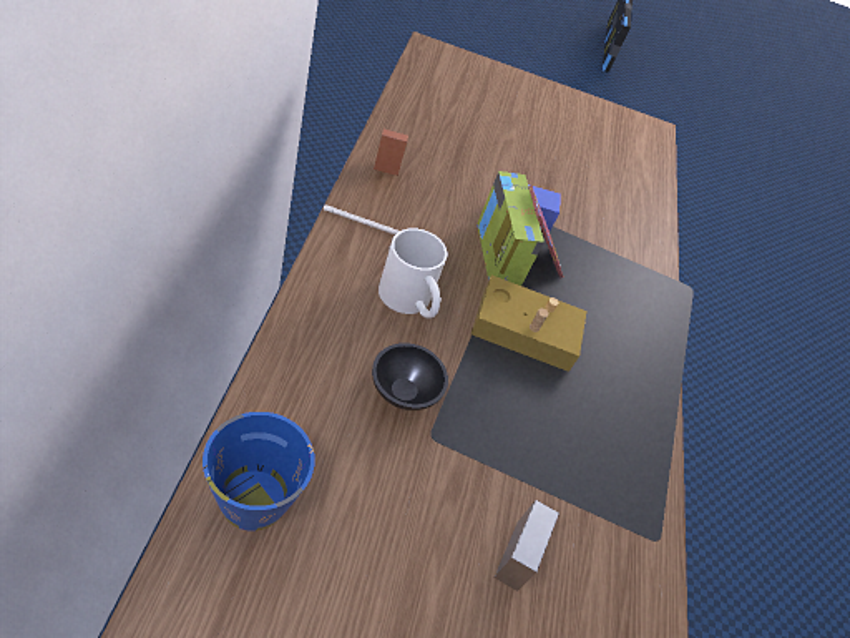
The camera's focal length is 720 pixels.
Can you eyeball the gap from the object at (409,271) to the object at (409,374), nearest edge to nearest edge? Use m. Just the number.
0.048
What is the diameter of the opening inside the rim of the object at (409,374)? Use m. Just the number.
0.080
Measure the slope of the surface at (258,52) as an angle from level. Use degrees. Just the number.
90
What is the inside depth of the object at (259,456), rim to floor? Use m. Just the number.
0.082
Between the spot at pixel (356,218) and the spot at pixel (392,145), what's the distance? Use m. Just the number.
0.133
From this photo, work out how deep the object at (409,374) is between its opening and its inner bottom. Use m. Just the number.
0.032
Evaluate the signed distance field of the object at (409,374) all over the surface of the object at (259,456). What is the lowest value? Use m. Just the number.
0.130
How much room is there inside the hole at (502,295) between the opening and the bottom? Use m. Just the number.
0.005
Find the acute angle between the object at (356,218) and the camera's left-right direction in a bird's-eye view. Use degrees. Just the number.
13
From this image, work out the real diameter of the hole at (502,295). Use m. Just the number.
0.024
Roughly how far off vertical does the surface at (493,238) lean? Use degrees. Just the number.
0
